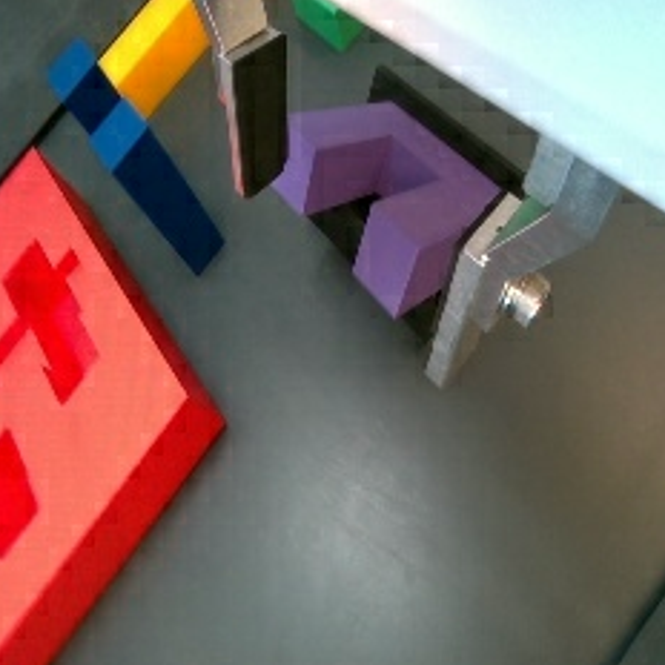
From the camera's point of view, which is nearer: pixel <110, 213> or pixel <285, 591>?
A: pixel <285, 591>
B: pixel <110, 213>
A
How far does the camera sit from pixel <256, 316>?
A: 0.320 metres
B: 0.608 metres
A
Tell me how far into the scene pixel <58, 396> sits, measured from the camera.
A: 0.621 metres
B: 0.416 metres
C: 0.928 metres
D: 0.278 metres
D
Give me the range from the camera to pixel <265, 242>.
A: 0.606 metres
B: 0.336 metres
B
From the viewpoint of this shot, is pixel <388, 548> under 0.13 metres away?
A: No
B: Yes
A
